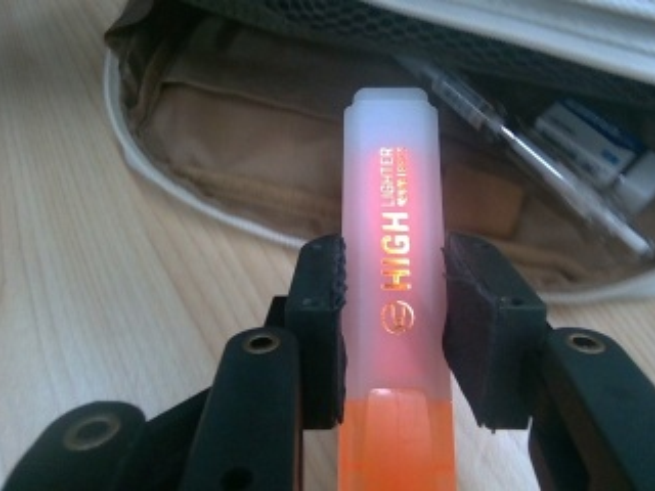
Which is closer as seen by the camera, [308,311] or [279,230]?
[308,311]

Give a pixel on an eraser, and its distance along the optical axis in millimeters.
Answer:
(645, 179), 131 millimeters

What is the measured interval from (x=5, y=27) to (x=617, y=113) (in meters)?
0.26

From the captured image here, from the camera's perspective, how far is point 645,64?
0.10m

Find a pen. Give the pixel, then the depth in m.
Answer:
[539, 154], 0.138 m

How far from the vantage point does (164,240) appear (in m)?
0.16

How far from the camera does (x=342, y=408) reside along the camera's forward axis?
0.258 ft

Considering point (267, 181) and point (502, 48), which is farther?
point (267, 181)

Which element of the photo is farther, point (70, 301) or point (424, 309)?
point (70, 301)

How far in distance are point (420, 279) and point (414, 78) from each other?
0.10m

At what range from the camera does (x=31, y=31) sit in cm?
21.1

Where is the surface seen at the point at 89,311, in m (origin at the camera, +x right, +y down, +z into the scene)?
(-0.079, 0.022, 0.153)

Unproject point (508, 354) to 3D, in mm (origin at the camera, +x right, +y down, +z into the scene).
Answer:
(29, 17, 69)

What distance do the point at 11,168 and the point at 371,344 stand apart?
17.0 centimetres

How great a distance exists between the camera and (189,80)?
175mm

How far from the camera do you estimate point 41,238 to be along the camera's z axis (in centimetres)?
16.6

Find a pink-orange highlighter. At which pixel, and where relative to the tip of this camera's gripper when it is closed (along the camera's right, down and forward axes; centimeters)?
(387,254), offset (-0.4, -0.4, -2.1)

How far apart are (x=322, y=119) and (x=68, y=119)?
10.6cm

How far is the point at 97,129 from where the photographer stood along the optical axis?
0.18 m

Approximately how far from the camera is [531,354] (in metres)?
0.07
